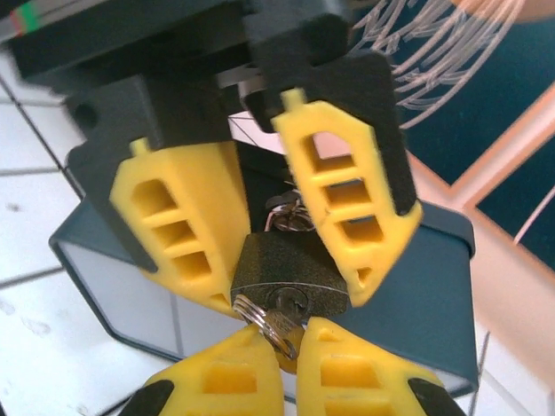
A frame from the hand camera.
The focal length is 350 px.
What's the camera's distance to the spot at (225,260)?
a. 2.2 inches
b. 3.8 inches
b. 3.8 inches
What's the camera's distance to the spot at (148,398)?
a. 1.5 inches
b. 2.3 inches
b. 2.3 inches
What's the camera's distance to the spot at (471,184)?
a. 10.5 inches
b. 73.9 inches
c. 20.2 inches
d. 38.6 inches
c. 20.2 inches
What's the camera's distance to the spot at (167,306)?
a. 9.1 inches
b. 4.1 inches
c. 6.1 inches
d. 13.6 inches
c. 6.1 inches
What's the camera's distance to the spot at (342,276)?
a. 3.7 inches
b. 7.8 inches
a. 3.7 inches
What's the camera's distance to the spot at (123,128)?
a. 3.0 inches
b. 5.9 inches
a. 3.0 inches
